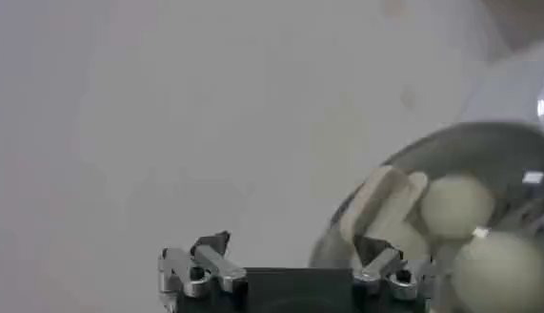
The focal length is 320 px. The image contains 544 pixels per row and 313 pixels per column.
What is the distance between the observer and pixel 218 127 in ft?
1.78

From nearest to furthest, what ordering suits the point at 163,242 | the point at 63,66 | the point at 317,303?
the point at 317,303 < the point at 63,66 < the point at 163,242

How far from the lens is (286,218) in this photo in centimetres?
60.7

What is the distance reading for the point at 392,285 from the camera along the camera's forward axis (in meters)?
0.12

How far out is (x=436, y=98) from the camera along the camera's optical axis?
741mm

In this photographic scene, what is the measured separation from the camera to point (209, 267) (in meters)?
0.13

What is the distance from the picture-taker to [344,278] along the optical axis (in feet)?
0.44

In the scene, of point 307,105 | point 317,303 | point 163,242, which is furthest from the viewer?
point 307,105

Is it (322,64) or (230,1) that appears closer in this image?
(230,1)

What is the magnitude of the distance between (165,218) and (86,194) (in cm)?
12.1

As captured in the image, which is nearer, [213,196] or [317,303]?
[317,303]

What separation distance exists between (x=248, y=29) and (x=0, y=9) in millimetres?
344

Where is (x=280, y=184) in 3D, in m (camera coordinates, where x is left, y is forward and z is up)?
(-0.017, 0.596, -0.053)

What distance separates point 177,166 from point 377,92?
0.44m

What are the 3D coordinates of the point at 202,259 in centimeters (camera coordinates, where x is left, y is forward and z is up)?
(3.1, 14.0, -4.6)

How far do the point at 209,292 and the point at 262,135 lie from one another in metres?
0.46

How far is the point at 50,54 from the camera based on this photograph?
1.460 feet

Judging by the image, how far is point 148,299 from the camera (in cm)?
51.6

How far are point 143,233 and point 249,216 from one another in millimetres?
180

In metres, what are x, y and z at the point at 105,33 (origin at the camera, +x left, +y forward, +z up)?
(0.247, 0.469, 0.182)

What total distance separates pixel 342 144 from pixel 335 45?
7.78 inches

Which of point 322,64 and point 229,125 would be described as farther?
point 322,64

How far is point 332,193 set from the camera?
25.35 inches
